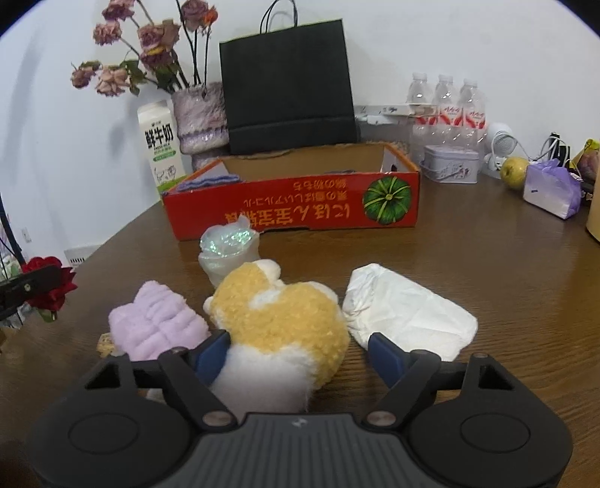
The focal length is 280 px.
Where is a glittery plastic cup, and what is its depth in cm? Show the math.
Location: (227, 252)
Edges: (200, 265), (255, 230)
Size in pixels = sqrt((255 - 200)**2 + (265 - 230)**2) = 65 px
Actual size ~ 5.8 cm
Depth = focal length * actual size / size in pixels = 280 * 5.8 / 65 = 25.0 cm
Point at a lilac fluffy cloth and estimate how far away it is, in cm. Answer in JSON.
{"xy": [154, 327], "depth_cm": 15.2}
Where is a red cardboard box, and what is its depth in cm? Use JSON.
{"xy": [293, 210], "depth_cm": 32.8}
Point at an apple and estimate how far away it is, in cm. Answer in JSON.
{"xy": [514, 173], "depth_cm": 39.1}
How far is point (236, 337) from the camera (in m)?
0.127
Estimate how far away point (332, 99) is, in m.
0.441
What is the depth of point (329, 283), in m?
0.250
